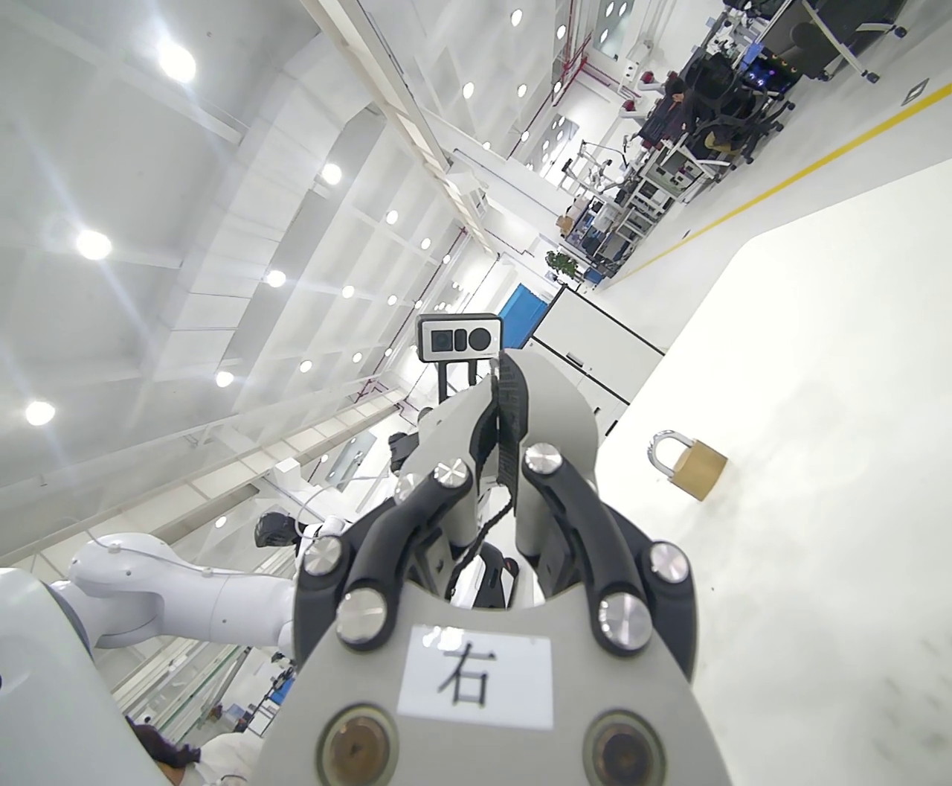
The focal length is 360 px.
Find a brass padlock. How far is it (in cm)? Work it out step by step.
Location: (699, 467)
Opposite edges: (670, 481), (696, 440)
Span in the image = sqrt((696 - 670)^2 + (481 - 440)^2) = 49 px
Real span ≈ 4.1 cm
Depth = focal length * real span / span in the image = 360 * 4.1 / 49 = 30.1 cm
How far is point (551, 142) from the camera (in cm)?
564.7
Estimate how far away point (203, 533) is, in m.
3.937
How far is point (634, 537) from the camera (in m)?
0.074
